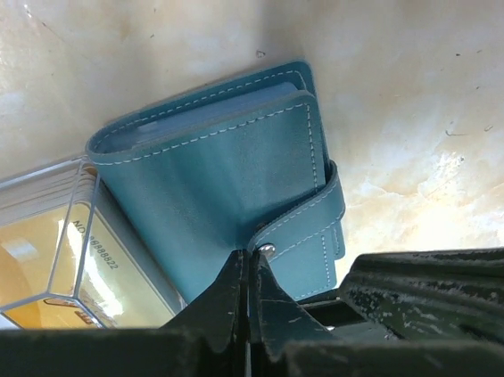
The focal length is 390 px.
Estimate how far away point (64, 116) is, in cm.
12.5
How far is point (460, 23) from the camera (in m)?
0.126
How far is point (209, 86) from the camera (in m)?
0.125
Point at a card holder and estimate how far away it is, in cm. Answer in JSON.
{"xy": [223, 186], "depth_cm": 13.0}
